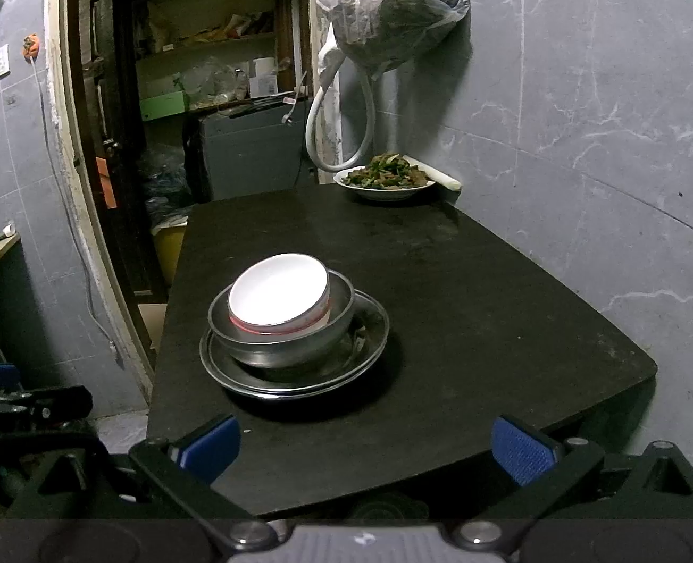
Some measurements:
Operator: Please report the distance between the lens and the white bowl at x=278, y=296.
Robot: 0.32m
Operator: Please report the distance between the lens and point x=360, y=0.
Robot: 0.56m
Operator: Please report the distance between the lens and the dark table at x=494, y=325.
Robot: 0.39m
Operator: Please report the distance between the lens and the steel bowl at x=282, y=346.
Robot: 0.28m
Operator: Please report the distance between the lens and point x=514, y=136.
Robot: 0.51m
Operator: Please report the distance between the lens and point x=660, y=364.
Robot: 0.31m
